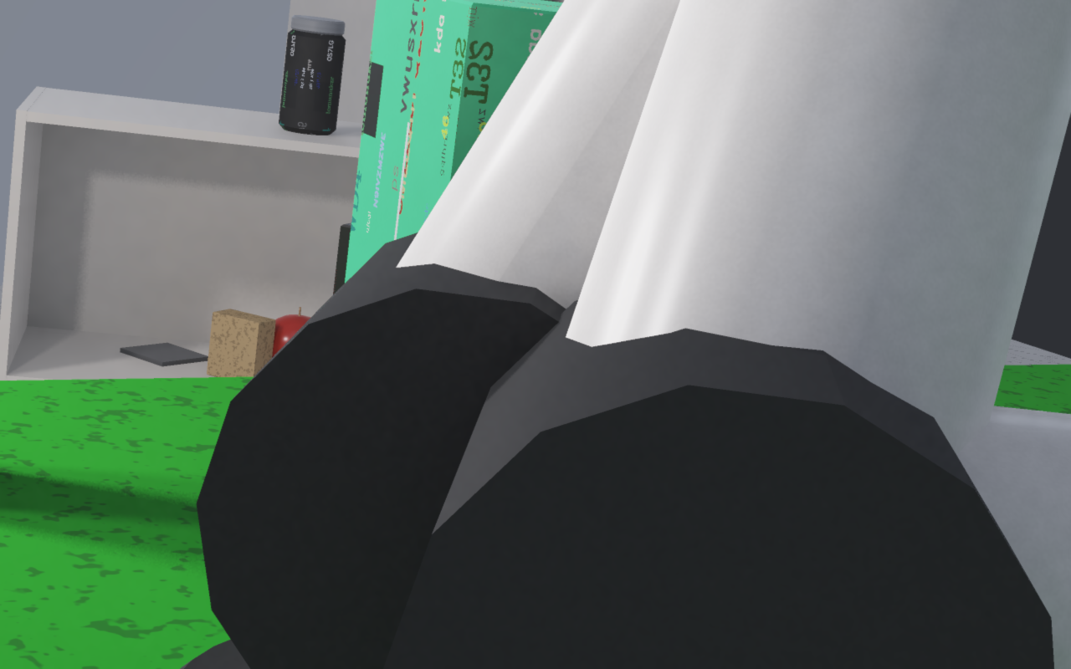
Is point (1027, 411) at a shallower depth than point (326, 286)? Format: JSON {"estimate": true}
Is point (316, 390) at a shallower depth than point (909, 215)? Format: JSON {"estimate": false}
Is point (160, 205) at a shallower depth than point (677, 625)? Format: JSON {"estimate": false}
